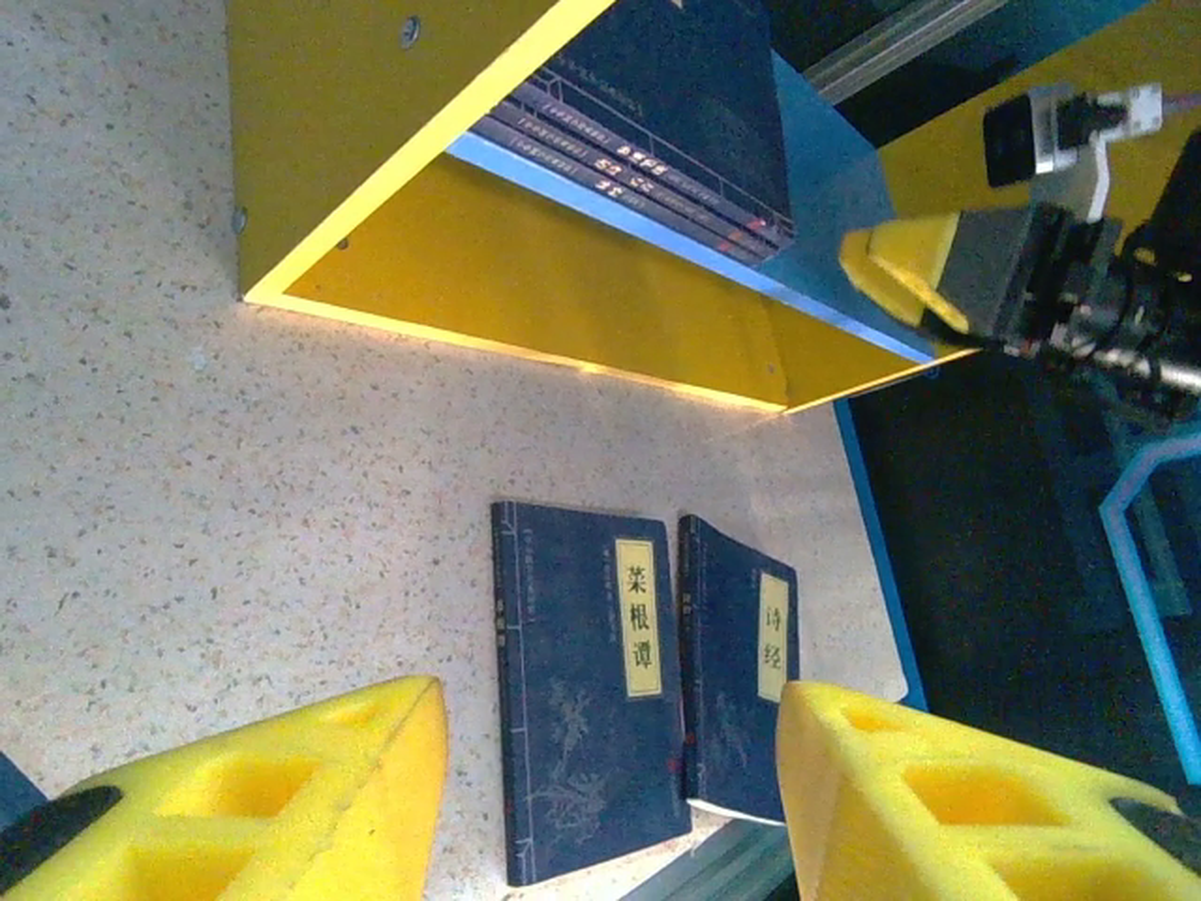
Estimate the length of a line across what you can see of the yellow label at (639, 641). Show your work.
Physical size ≈ 9.1 cm
Edges: (633, 540), (643, 696)
Size in pixels = √((643 - 633)² + (696 - 540)²) = 156 px
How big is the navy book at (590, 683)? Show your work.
Physical size ≈ 18.3 cm
Edges: (583, 513), (599, 862)
Size in pixels = √((599 - 583)² + (862 - 513)²) = 349 px
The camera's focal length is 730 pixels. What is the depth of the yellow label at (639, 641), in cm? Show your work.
Depth = focal length × physical size / size in pixels = 730 × 9.1 / 156 = 42.6 cm
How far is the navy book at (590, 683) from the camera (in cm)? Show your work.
Depth = focal length × physical size / size in pixels = 730 × 18.3 / 349 = 38.3 cm
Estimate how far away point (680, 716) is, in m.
0.442
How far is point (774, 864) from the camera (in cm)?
48.8
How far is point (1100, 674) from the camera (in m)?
0.686
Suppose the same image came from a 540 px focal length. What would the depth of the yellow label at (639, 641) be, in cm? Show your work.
Depth = focal length × physical size / size in pixels = 540 × 9.1 / 156 = 31.5 cm
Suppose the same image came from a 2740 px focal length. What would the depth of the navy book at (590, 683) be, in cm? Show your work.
Depth = focal length × physical size / size in pixels = 2740 × 18.3 / 349 = 143.7 cm
